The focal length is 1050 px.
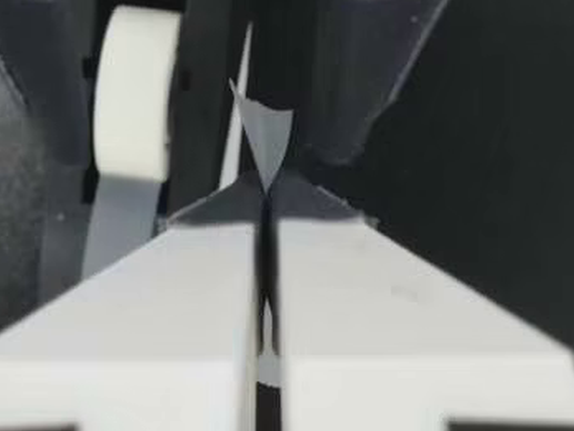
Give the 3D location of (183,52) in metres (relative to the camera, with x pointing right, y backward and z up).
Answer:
(-0.030, -0.307, 0.048)

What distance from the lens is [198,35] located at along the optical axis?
30.4cm

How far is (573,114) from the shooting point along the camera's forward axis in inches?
13.72

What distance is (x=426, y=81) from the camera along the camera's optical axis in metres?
0.35

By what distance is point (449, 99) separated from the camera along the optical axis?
0.35 m

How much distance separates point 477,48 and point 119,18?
120 millimetres

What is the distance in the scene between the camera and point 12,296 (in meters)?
0.36

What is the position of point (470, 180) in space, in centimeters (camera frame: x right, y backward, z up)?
(6.1, -35.3, 1.2)

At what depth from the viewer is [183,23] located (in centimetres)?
30.4

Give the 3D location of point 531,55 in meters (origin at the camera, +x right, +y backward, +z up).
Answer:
(0.080, -0.346, 0.052)

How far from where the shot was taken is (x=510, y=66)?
0.35m

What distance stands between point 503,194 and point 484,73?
4.1 centimetres

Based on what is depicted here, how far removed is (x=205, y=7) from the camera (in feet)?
0.99

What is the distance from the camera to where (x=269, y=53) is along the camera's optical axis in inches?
13.65
